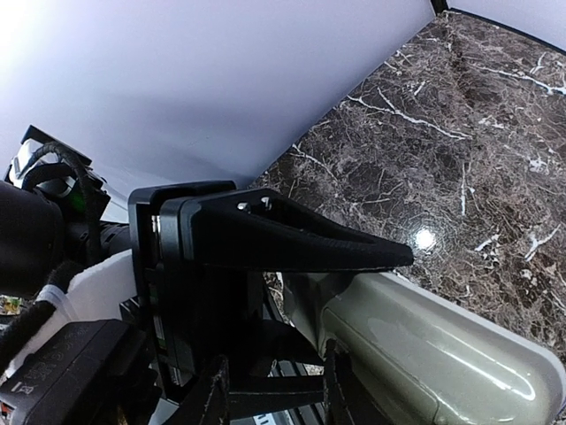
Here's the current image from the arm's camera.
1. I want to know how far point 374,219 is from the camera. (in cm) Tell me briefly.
Somewhere near 45.6 cm.
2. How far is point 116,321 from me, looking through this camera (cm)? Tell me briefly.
Looks like 7.5 cm.
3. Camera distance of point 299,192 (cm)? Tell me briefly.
57.8 cm, roughly.
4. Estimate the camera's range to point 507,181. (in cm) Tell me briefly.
Its depth is about 34.0 cm.
